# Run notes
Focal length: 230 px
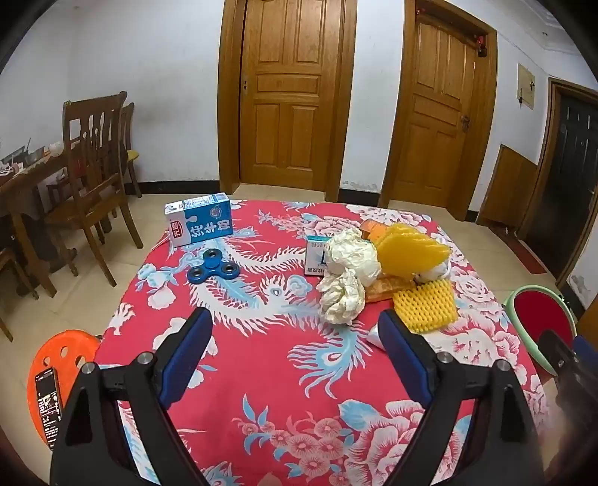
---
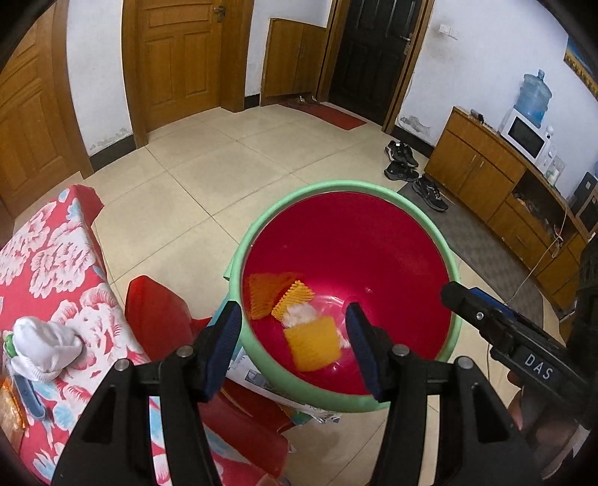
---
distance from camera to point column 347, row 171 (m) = 1.29
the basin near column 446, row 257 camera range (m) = 0.22
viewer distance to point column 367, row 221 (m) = 0.30
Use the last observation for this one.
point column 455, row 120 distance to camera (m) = 0.98
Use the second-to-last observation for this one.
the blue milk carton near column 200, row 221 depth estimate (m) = 0.34
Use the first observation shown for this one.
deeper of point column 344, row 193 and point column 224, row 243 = point column 344, row 193
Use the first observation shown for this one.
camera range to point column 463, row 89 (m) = 1.30
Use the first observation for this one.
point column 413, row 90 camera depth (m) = 1.41
